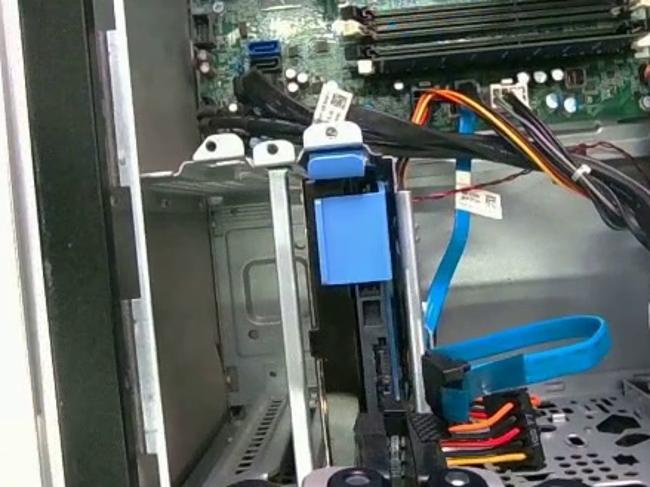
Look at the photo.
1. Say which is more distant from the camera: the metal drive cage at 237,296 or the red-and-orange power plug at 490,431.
The metal drive cage is deeper.
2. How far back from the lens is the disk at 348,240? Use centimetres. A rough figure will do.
About 18cm from the camera.
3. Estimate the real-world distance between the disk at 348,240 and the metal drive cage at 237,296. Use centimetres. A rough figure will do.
I get 17cm.
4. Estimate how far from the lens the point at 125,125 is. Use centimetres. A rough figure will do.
Depth: 17cm.
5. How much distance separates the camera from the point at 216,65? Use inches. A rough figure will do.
The depth is 12in.
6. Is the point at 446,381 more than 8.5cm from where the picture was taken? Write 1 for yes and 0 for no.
1
